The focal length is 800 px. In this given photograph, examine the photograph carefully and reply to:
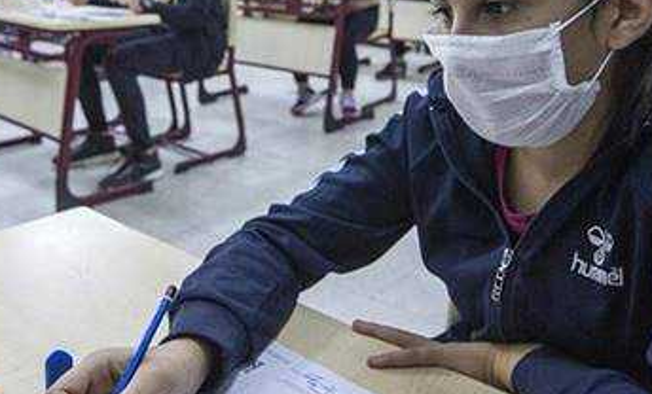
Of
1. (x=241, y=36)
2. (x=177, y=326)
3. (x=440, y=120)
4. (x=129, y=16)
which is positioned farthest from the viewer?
(x=241, y=36)

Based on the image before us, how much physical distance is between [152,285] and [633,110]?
58cm

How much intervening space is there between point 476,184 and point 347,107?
4.00 m

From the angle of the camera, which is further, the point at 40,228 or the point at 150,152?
the point at 150,152

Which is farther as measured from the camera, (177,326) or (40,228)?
(40,228)

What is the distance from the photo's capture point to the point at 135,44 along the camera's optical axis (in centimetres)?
355

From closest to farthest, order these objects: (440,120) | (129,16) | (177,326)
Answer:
(177,326)
(440,120)
(129,16)

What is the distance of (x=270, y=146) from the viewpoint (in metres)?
4.35

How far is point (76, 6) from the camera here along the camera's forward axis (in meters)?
3.74

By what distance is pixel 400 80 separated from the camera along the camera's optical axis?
6.21m

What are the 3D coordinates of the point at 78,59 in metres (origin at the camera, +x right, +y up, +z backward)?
(-1.02, 0.56, -3.22)

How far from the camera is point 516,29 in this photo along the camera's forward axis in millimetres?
848

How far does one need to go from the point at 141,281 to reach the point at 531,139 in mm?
498

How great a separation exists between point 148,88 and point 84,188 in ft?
7.38

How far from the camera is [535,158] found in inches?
38.2

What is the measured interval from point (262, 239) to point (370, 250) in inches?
5.8

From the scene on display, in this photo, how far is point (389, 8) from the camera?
610cm

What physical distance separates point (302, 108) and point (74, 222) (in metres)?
4.04

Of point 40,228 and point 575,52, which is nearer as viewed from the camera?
point 575,52

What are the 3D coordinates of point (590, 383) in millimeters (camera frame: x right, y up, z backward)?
(244, -173, -773)

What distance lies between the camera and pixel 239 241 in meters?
0.96

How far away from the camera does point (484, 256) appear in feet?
3.17

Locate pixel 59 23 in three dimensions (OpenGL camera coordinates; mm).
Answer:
(-1053, 686, -3085)
